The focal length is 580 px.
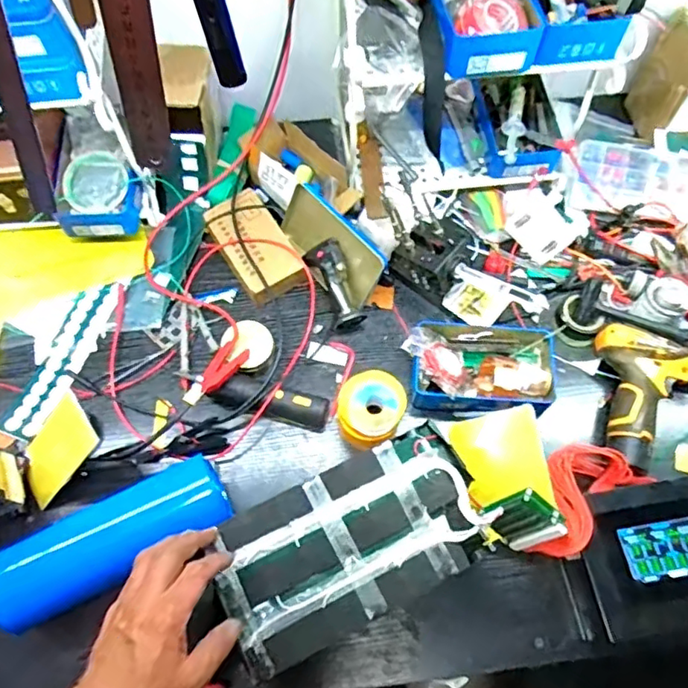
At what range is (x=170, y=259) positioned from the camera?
817 mm

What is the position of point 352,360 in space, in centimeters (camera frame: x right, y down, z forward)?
(1.1, 2.2, 76.6)

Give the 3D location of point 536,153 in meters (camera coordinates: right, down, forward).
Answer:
(0.275, -0.272, 0.828)

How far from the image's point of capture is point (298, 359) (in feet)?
2.499

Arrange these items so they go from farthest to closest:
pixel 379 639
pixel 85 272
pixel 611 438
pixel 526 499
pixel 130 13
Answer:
pixel 85 272 > pixel 611 438 > pixel 379 639 > pixel 526 499 > pixel 130 13

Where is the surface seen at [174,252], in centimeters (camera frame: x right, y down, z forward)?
(-24.0, -12.9, 82.3)

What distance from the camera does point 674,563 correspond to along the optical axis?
0.608 metres

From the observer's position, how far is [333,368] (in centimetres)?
76.9

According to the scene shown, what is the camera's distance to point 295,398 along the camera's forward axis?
2.338 feet

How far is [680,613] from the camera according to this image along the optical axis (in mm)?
593

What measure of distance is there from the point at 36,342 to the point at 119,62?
0.545 metres

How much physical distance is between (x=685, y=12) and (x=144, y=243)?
2.708 feet

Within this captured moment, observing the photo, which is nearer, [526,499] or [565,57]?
[526,499]

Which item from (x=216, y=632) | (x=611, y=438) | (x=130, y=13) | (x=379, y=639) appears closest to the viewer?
(x=130, y=13)

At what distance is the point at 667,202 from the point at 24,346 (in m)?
0.923

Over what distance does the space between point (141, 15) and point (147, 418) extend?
1.784 feet

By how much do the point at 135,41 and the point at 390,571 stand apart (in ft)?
1.609

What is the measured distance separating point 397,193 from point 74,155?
46.6cm

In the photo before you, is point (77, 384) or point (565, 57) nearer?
point (565, 57)

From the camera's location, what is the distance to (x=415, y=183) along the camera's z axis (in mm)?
846

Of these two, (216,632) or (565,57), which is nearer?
(216,632)

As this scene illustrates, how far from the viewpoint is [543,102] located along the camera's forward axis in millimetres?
866

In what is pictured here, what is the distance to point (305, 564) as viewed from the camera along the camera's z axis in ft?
1.874
